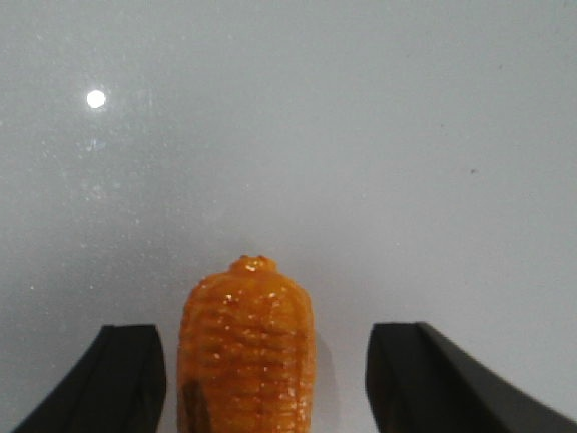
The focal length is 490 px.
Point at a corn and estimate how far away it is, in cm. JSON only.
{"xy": [246, 343], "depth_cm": 13.4}
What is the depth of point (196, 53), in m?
0.215
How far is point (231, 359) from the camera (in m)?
0.133
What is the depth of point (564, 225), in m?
0.203
